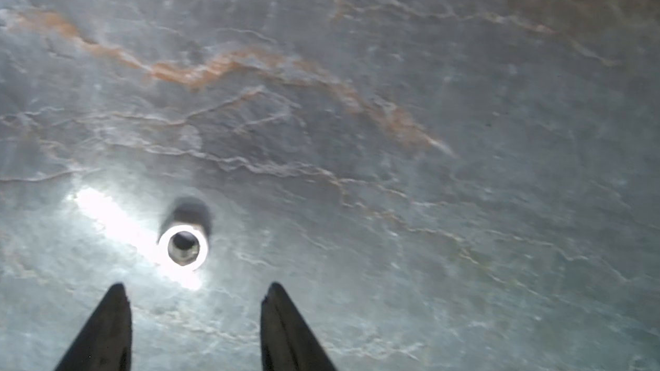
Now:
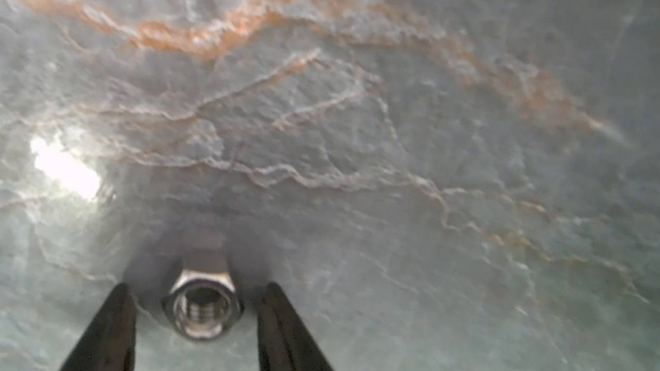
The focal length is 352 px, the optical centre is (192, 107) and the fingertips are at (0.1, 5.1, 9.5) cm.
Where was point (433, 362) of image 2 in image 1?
[338, 300]
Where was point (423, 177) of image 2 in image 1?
[327, 170]
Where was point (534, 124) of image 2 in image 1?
[395, 140]
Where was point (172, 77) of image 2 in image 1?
[172, 98]
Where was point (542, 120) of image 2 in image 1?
[400, 137]
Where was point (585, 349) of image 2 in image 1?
[438, 296]
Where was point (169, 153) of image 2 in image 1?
[167, 146]
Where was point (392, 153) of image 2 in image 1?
[308, 153]
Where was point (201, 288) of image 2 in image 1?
[183, 238]
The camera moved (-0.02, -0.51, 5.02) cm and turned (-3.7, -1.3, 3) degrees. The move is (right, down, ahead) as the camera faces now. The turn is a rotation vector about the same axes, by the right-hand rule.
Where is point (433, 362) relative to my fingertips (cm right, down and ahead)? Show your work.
In image 1: (338, 300)
Lens distortion: small
Without the rotation = (338, 300) rotated by (3.7, 1.3, -3) degrees = (352, 265)
Shift in y = 265 - 362 = -97 px
Pixels from centre = 265 - 107 = 158 px
Depth = (focal length * move down - pixels from centre * move ahead) / shift = (352 * (-0.51) - 158 * 5.02) / (-97) = (-179.52 - 793.16) / (-97) = -972.68 / (-97) = 10.0 cm
Right of the camera: about 6.9 cm
Down from the camera: about 6.8 cm
From the fingertips = (right, down, depth) - fingertips = (6.9, 6.8, 10.0) - (0.1, 5.1, 9.5) = (6.8, 1.7, 0.5) cm
Is that point where the fingertips would close? no
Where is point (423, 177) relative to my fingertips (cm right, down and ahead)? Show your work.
In image 1: (327, 170)
Lens distortion: small
Without the rotation = (327, 170) rotated by (3.7, 1.3, -3) degrees = (338, 140)
Shift in x = 338 - 423 = -85 px
Pixels from centre = 338 - 192 = 146 px
Depth = (focal length * move right - pixels from centre * move ahead) / shift = (352 * (-0.02) - 146 * 5.02) / (-85) = (-7.04 - 732.92) / (-85) = -739.96 / (-85) = 8.7 cm
Right of the camera = (x - centre x) * depth / focal length = (423 - 192) * 8.7 / 352 = 5.7 cm
Down from the camera = (y - centre y) * depth / focal length = (177 - 107) * 8.7 / 352 = 1.7 cm
From the fingertips = (right, down, depth) - fingertips = (5.7, 1.7, 8.7) - (0.1, 5.1, 9.5) = (5.6, -3.4, -0.8) cm
Is that point where the fingertips would close? no
